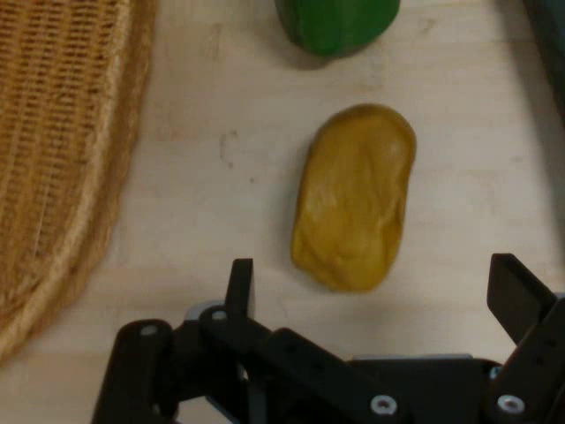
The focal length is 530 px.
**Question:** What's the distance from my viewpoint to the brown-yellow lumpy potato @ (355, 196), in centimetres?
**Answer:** 26.0 cm

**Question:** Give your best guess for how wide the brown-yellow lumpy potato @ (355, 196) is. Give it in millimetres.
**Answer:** 52 mm

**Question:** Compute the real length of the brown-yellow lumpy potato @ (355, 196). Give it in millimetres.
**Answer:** 96 mm

